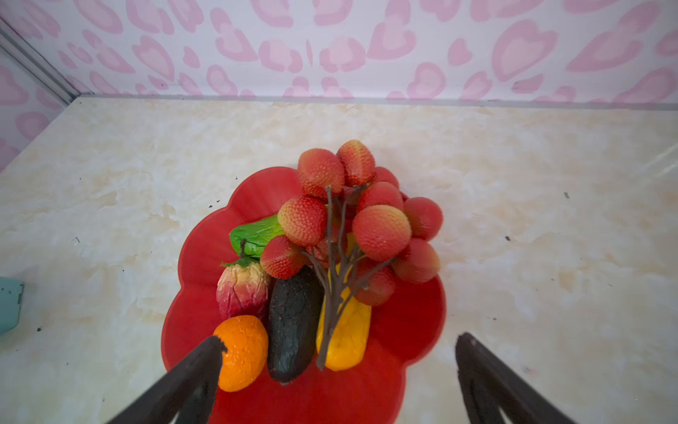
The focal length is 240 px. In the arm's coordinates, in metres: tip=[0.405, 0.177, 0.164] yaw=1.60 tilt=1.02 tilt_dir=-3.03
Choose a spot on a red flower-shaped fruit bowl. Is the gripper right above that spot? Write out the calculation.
Red flower-shaped fruit bowl: at (356, 395)
Where the gripper would land: (353, 357)
Offset right in the image ≈ 0.001 m
Offset up in the image ≈ -0.023 m
Image right, in the arm's axes = (cos(yaw), sin(yaw)) = (cos(1.60), sin(1.60)) = (-0.029, 1.000)
Image up, in the arm's axes = (-sin(yaw), cos(yaw)) = (-1.000, -0.029)
Move = offset right · image right + offset up · image up = 0.001 · (-0.029, 1.000) + (-0.023) · (-1.000, -0.029) = (0.023, 0.002) m
Goal = tip + move = (0.405, 0.177) + (0.023, 0.002) = (0.428, 0.179) m
Length of the move = √(0.023² + 0.002²) = 0.023 m
Lined up (within 0.02 m)? 0.023 ≥ 0.02, so no
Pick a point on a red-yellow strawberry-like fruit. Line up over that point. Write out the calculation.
Red-yellow strawberry-like fruit: at (382, 231)
Where the gripper would land: (353, 357)
Offset right in the image ≈ 0.028 m
Offset up in the image ≈ 0.066 m
Image right, in the arm's axes = (cos(yaw), sin(yaw)) = (cos(1.60), sin(1.60)) = (-0.029, 1.000)
Image up, in the arm's axes = (-sin(yaw), cos(yaw)) = (-1.000, -0.029)
Move = offset right · image right + offset up · image up = 0.028 · (-0.029, 1.000) + 0.066 · (-1.000, -0.029) = (-0.067, 0.026) m
Goal = tip + move = (0.405, 0.177) + (-0.067, 0.026) = (0.338, 0.203) m
Length of the move = √((-0.067)² + 0.026²) = 0.072 m
Lined up to begin with (within 0.02 m)? 0.072 ≥ 0.02, so no
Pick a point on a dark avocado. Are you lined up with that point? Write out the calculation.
Dark avocado: at (297, 295)
Where the gripper would land: (353, 357)
Offset right in the image ≈ -0.047 m
Offset up in the image ≈ 0.046 m
Image right, in the arm's axes = (cos(yaw), sin(yaw)) = (cos(1.60), sin(1.60)) = (-0.029, 1.000)
Image up, in the arm's axes = (-sin(yaw), cos(yaw)) = (-1.000, -0.029)
Move = offset right · image right + offset up · image up = -0.047 · (-0.029, 1.000) + 0.046 · (-1.000, -0.029) = (-0.045, -0.048) m
Goal = tip + move = (0.405, 0.177) + (-0.045, -0.048) = (0.360, 0.129) m
Length of the move = √((-0.045)² + (-0.048)²) = 0.066 m
Lined up (within 0.02 m)? 0.066 ≥ 0.02, so no
